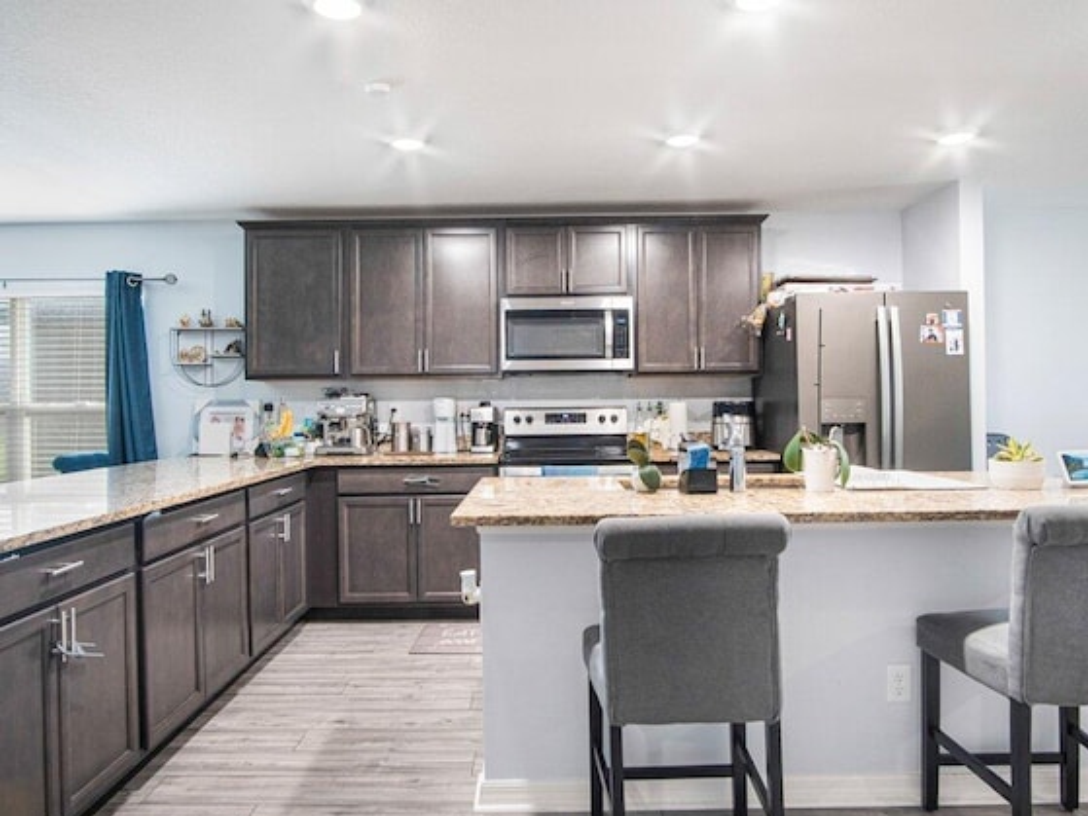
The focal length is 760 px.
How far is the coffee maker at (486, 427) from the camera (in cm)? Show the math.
Opposite edges: (483, 401), (485, 452)
Actual size ≈ 30.7 cm
Size in the image = √((485 − 483)² + (452 − 401)²) = 51 px
Depth = focal length × actual size ÷ size in the image = 760 × 30.7 ÷ 51 = 457.5 cm
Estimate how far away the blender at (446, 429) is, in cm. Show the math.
Opposite edges: (444, 397), (445, 454)
Actual size ≈ 34.3 cm
Size in the image = √((445 − 444)² + (454 − 397)²) = 57 px
Depth = focal length × actual size ÷ size in the image = 760 × 34.3 ÷ 57 = 457.3 cm
